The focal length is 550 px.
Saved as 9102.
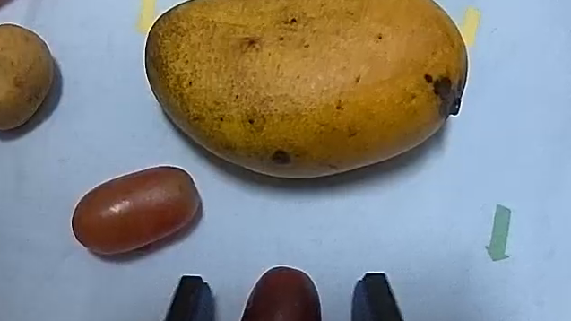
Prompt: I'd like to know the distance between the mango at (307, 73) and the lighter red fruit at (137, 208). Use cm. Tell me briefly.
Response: Just about 4.8 cm.

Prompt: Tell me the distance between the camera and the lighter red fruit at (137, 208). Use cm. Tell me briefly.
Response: Its depth is about 12.1 cm.

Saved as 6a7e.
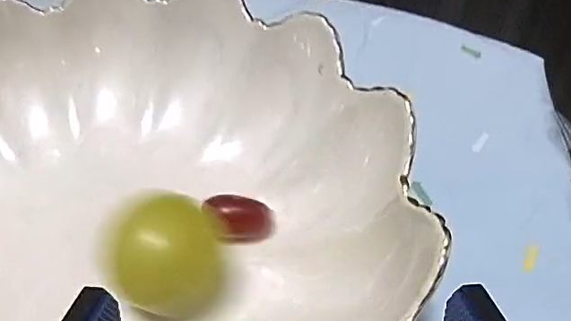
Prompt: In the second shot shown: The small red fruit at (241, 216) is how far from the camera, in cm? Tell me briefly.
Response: Around 24.0 cm.

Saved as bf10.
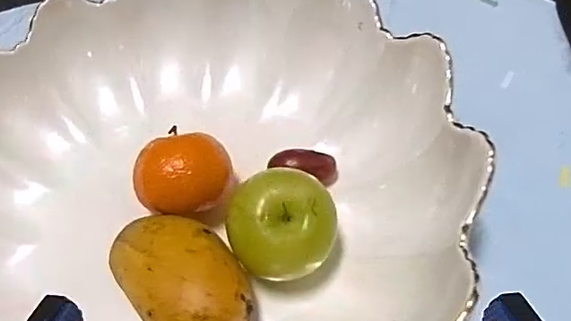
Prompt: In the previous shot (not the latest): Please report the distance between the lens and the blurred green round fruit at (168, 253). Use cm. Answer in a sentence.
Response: The camera is 19.7 cm from the blurred green round fruit at (168, 253).

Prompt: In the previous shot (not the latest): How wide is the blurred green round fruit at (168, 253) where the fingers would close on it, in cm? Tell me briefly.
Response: Maybe 4.5 cm.

